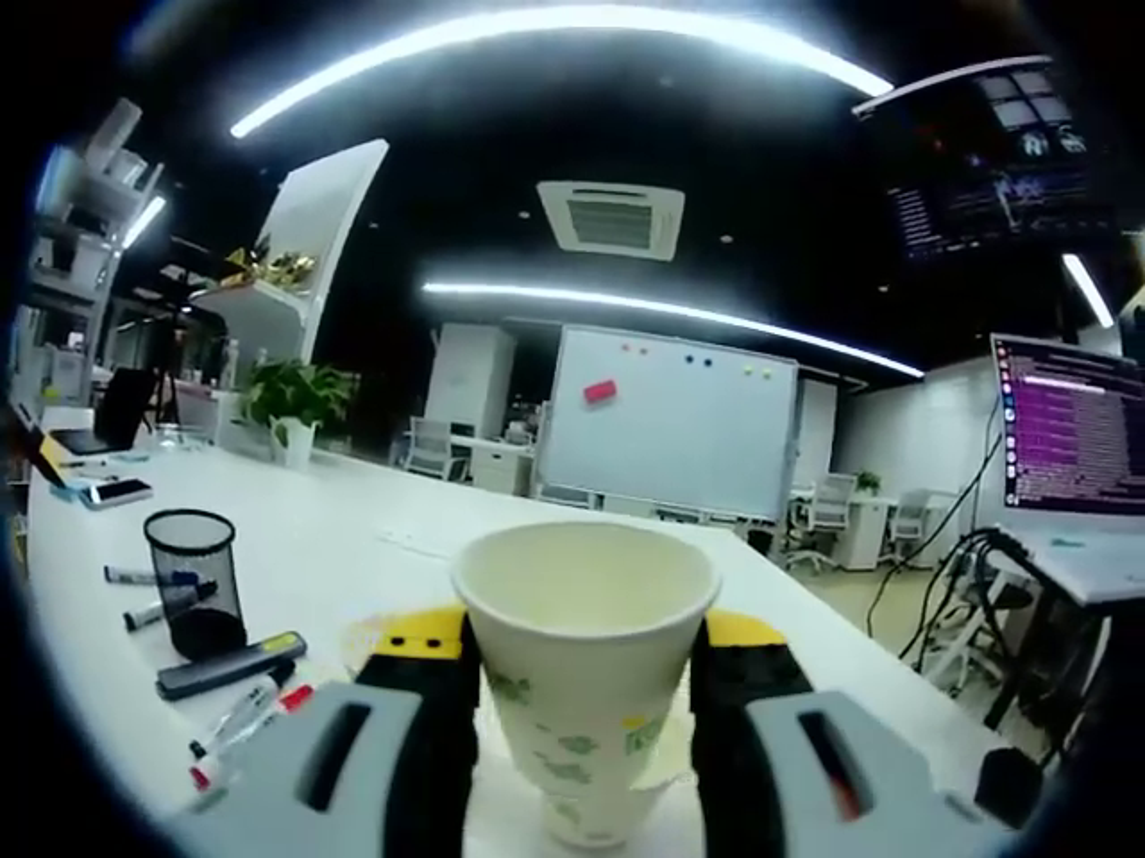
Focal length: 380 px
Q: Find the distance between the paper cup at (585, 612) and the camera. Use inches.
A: 4.8 inches.
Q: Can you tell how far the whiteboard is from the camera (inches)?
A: 50.9 inches.
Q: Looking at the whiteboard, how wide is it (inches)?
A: 23.1 inches.
